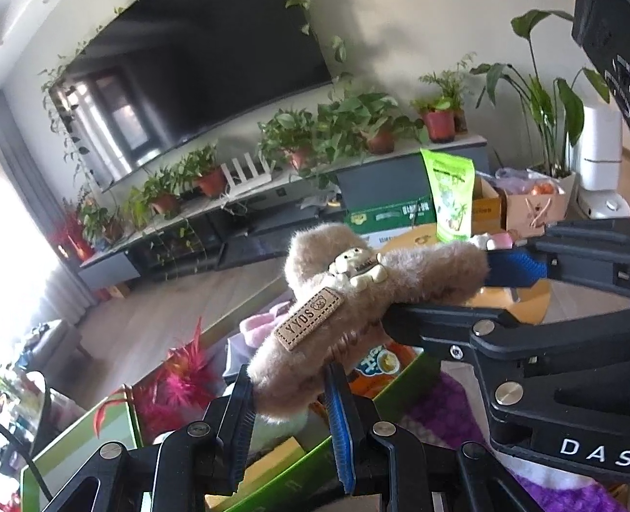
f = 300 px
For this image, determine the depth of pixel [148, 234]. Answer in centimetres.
156.6 centimetres
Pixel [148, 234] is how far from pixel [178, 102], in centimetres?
78.0 centimetres
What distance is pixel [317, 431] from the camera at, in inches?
8.8 inches
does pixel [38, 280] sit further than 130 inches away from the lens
no
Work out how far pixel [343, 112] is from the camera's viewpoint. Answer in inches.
43.3 inches
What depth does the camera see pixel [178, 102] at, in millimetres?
1308 millimetres
